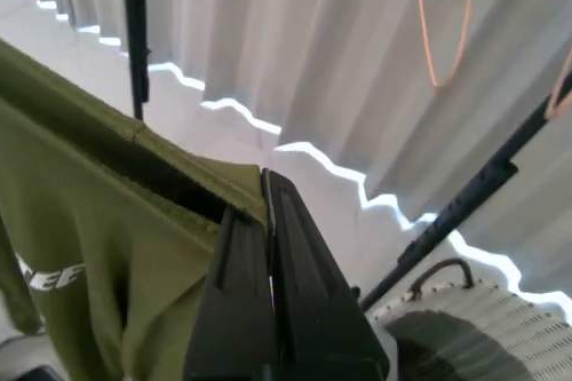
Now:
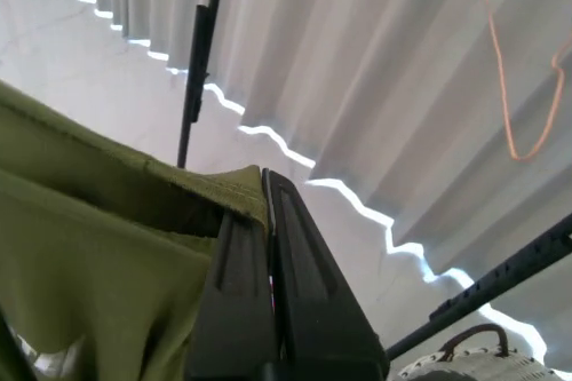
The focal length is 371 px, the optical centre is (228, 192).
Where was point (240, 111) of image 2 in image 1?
[201, 87]
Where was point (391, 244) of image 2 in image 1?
[365, 198]
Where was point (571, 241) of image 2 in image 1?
[511, 165]
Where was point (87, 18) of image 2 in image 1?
[32, 10]
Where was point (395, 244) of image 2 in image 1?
[368, 198]
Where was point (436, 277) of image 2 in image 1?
[412, 224]
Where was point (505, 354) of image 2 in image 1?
[471, 285]
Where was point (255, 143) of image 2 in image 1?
[221, 116]
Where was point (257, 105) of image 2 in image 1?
[216, 81]
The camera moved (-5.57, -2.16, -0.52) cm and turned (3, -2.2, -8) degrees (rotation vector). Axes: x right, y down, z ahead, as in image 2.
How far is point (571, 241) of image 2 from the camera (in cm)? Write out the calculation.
In image 1: (511, 165)
Lens distortion: too large to triangulate
Estimated depth ≈ 48.7 cm
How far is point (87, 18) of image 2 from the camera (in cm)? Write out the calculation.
In image 1: (32, 10)
Lens distortion: small
Corrected for the turn = (32, 10) rotated by (-3, 2.2, 8) degrees = (79, 13)
Parallax in x = 79 - 87 = -8 px, too small to triangulate
Estimated depth ≈ 208.2 cm
